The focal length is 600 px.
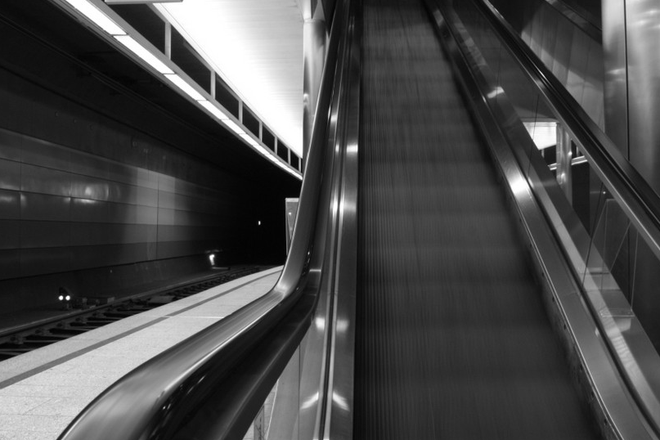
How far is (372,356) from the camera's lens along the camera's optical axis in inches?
117

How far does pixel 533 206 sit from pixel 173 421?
3410mm

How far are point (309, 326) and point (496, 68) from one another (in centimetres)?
436

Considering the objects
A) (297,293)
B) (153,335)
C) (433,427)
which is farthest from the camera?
(153,335)

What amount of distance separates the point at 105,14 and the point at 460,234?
4.87 meters

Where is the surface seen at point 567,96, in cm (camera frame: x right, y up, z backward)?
(149, 77, -373)

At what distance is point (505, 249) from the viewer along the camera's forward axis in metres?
3.77

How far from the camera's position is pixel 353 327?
294cm

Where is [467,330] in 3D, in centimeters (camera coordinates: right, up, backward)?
(72, -57, -314)

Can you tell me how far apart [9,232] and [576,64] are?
27.6 feet

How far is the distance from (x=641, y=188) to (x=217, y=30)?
30.4 ft

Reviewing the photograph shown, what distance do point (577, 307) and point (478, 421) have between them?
0.82 meters

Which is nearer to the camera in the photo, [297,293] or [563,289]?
[297,293]

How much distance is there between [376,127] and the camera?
5631mm

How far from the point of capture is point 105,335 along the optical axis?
6.30m

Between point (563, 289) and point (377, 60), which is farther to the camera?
point (377, 60)

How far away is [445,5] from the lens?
27.8 ft

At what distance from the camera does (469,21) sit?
6.91 m

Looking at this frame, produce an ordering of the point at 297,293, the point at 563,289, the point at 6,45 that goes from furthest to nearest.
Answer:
the point at 6,45, the point at 563,289, the point at 297,293

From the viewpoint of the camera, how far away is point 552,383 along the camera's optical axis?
9.00 feet

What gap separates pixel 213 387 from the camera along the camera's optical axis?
3.25 ft

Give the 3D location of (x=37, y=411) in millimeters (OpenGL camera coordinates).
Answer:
(-1837, -1202, -3808)

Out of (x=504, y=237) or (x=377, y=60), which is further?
(x=377, y=60)
